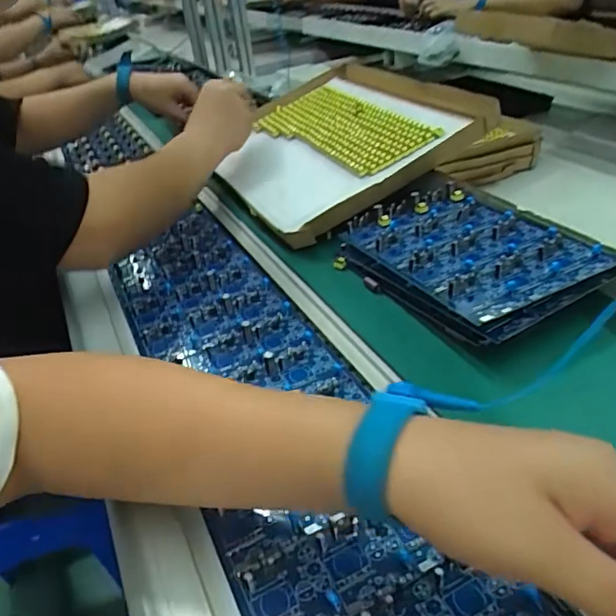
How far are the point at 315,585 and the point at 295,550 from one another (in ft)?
0.076

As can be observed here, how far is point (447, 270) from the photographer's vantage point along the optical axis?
1.384 feet

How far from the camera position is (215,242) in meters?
0.603

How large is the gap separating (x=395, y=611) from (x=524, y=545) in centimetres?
10.7

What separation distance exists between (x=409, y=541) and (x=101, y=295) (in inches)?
15.12

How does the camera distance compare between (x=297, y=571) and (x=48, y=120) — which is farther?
(x=48, y=120)

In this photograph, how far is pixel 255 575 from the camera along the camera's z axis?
0.953ft

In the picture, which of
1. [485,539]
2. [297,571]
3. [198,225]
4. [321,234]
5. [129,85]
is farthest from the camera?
[129,85]

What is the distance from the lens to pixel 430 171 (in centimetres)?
54.5

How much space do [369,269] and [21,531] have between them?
0.566 meters

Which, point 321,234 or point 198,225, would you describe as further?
point 198,225

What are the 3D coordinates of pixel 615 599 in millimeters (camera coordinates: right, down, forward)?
(106, 100, 184)

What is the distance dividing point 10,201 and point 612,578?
1.722ft

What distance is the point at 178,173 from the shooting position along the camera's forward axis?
607 millimetres

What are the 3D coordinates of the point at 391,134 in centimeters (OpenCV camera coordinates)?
(9.7, -20.1, 62.0)

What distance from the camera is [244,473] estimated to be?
258 mm

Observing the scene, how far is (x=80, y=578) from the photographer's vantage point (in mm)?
1083

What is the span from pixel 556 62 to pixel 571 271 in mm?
764

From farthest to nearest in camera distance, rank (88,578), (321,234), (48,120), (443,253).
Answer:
1. (88,578)
2. (48,120)
3. (321,234)
4. (443,253)

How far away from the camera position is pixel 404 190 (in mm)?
545

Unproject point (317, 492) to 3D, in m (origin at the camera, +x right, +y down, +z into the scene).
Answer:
(0.004, 0.086, 0.250)

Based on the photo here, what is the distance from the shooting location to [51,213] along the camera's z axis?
493 mm

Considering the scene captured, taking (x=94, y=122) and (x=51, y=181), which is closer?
(x=51, y=181)
